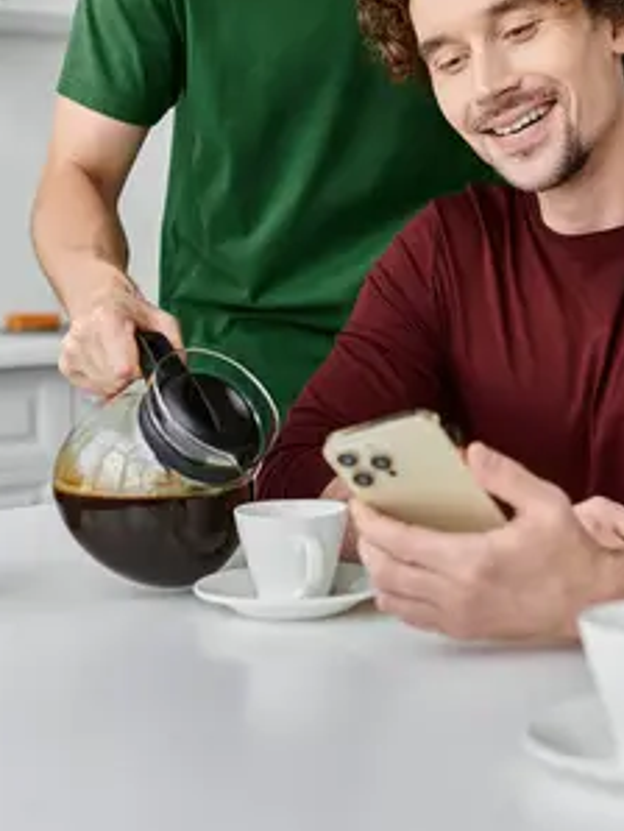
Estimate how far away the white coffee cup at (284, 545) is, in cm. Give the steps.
Edges: (235, 521), (347, 521)
True size ≈ 7.3 cm
Size in pixels = 347 - 235 = 112 px
Focal length ≈ 1780 px
Depth = focal length · true size / size in pixels = 1780 · 7.3 / 112 = 116.0 cm
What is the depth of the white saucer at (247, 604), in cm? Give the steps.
Edges: (193, 593), (371, 592)
True size ≈ 11.7 cm
Size in pixels = √((371 - 193)² + (593 - 592)²) = 178 px
Depth = focal length · true size / size in pixels = 1780 · 11.7 / 178 = 117.0 cm
